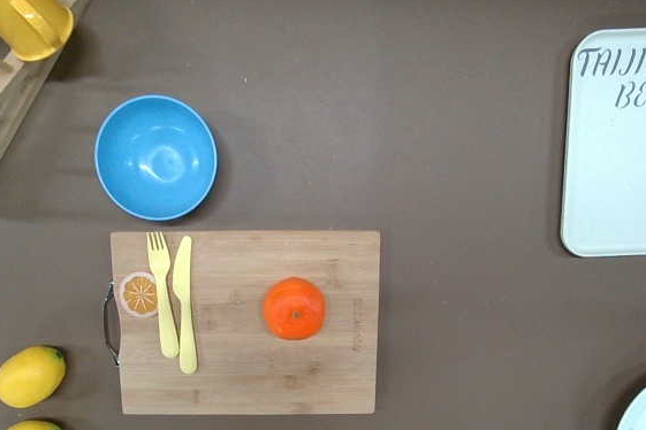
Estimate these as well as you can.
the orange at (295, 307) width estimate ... 7cm.
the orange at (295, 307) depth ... 49cm.
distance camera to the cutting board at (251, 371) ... 57cm.
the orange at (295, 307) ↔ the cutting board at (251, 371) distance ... 13cm.
